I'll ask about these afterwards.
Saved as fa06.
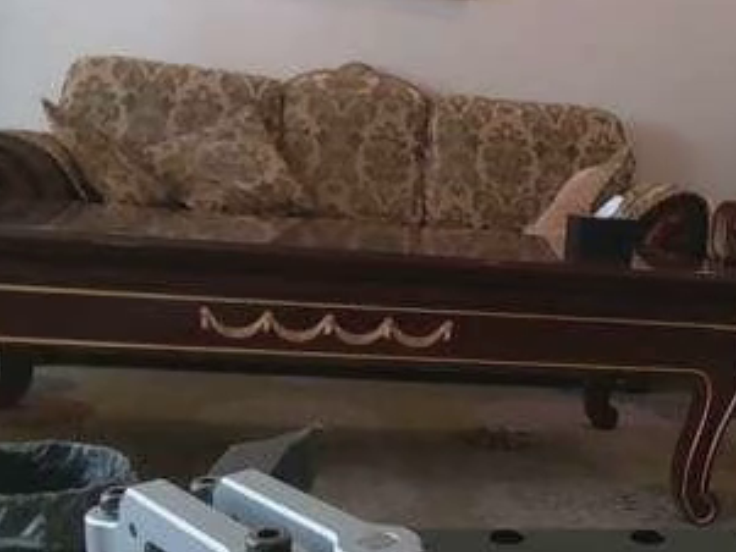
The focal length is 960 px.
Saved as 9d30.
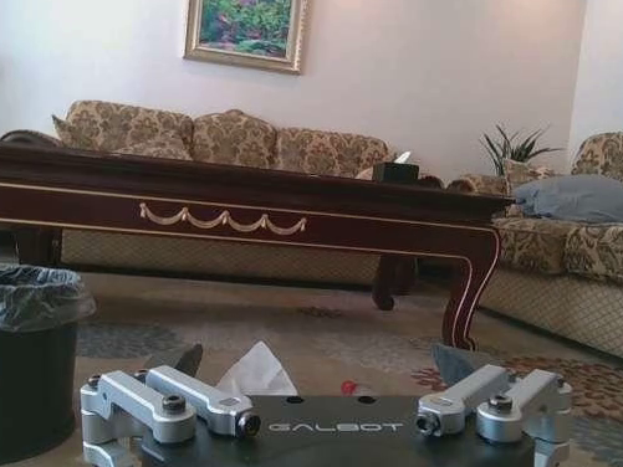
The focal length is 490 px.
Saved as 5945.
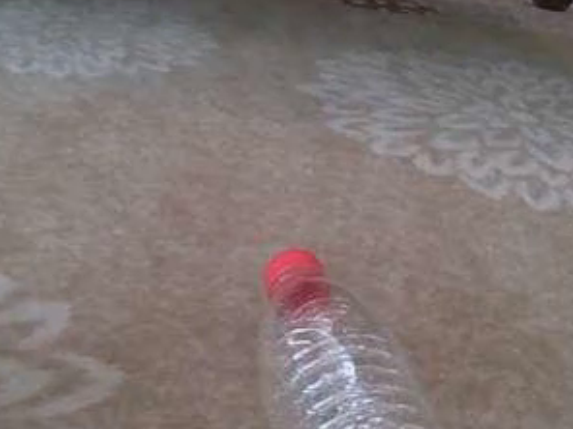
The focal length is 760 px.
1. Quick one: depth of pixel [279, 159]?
0.61 metres.
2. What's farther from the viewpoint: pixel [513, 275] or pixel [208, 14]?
Pixel [208, 14].
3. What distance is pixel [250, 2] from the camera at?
1.09 metres.
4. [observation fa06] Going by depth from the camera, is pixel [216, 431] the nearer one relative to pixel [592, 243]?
No.
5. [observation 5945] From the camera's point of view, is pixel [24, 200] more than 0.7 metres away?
No.
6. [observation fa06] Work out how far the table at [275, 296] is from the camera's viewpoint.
1.78 metres.
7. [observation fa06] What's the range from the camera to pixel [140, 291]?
1.77 metres.
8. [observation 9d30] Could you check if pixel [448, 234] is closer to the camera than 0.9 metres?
No.
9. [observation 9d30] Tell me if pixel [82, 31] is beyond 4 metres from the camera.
No.
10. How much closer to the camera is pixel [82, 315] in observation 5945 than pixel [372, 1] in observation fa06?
3.38 metres.
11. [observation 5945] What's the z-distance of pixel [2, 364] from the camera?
0.35 metres.
